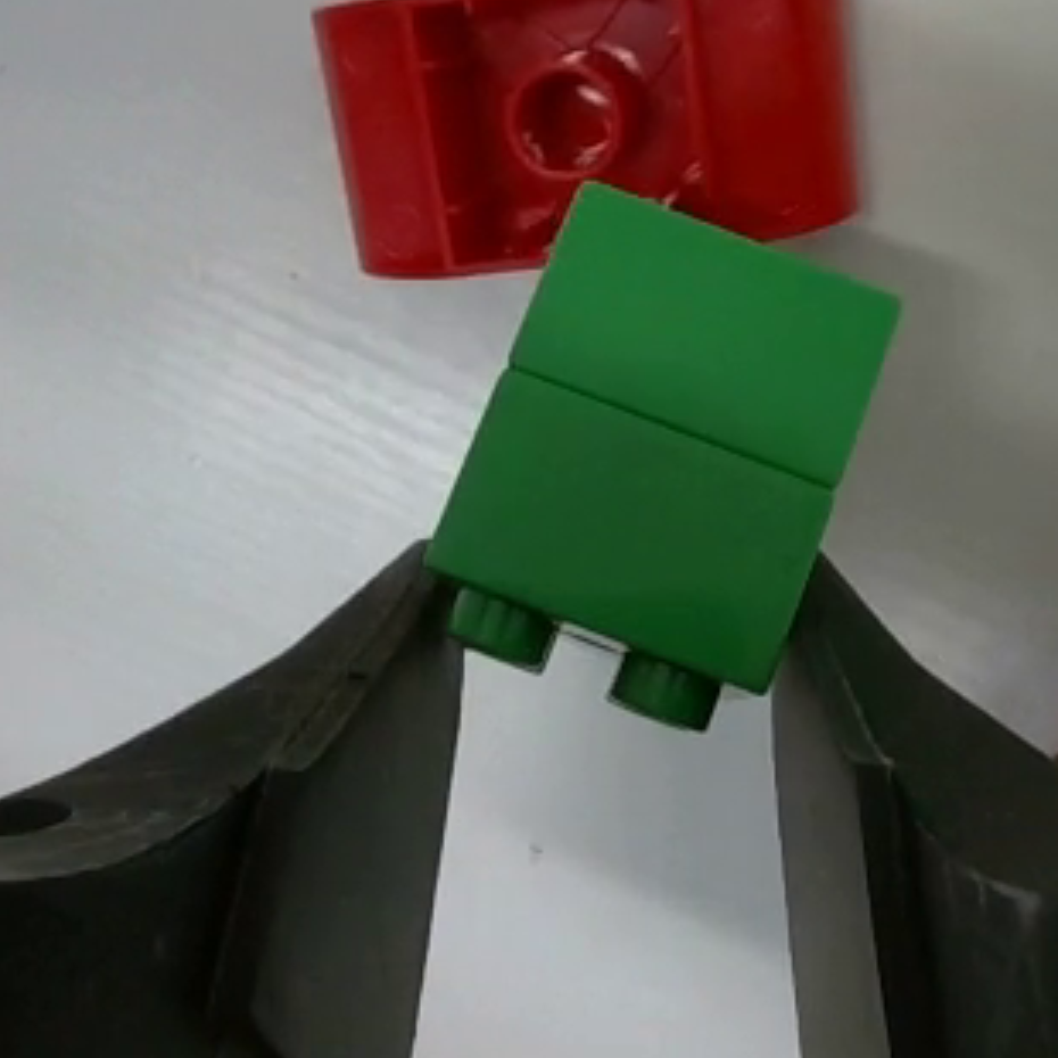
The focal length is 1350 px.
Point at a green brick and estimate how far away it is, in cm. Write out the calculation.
Position in the image: (663, 315)
Edges: (547, 270), (868, 394)
Apparent span = sqrt((868 - 547)**2 + (394 - 270)**2) = 344 px
Actual span ~ 3.1 cm
Distance = focal length * actual span / apparent span = 1350 * 3.1 / 344 = 12.2 cm
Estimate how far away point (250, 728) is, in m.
0.092
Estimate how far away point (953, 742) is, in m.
0.090
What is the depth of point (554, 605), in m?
0.114
